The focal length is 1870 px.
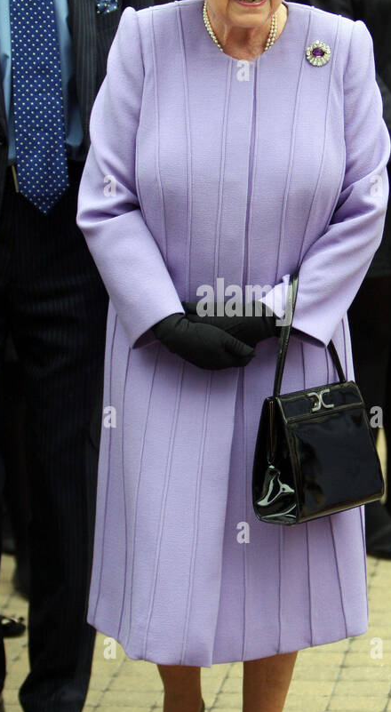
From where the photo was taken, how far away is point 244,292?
3894 millimetres

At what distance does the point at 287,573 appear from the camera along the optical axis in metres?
3.94

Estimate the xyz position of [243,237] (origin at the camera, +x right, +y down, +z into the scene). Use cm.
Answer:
(10, -24, 386)

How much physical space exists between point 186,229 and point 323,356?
404 mm

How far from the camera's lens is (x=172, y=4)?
3.96 m

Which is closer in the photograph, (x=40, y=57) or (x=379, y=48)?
(x=40, y=57)

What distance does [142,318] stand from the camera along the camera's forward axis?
12.5ft

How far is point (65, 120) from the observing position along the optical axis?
13.9ft

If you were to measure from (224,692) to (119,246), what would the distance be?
160cm

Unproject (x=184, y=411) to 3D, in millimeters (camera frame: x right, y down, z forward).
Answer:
(-23, 114, 3889)

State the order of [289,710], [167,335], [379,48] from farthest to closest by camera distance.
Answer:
[379,48] → [289,710] → [167,335]

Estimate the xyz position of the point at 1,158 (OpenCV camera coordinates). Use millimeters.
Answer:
(-436, -443, 4217)

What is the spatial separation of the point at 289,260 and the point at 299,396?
0.30m

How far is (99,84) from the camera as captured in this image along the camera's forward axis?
4284mm

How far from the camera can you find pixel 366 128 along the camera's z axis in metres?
3.95

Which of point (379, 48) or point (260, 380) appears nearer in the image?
point (260, 380)

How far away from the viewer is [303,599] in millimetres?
3964

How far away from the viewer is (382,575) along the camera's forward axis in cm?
591

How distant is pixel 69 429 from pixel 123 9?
3.26 feet

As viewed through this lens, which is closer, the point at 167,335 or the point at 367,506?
the point at 167,335

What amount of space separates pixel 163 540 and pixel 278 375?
0.42 meters

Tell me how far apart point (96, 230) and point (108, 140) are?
0.63ft

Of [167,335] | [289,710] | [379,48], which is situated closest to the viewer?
[167,335]
